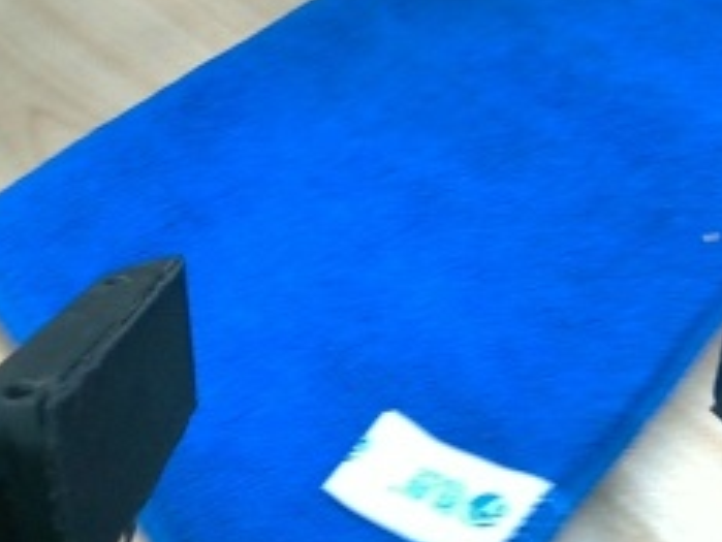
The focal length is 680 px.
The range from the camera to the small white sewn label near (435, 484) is 5.2 inches.
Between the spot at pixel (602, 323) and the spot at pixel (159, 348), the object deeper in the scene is the spot at pixel (602, 323).
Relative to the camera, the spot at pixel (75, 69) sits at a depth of 8.8 inches.
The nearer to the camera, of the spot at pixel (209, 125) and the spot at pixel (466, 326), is the spot at pixel (466, 326).
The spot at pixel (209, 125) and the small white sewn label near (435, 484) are 4.7 inches apart.
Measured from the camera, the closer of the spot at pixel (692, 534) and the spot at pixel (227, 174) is the spot at pixel (692, 534).
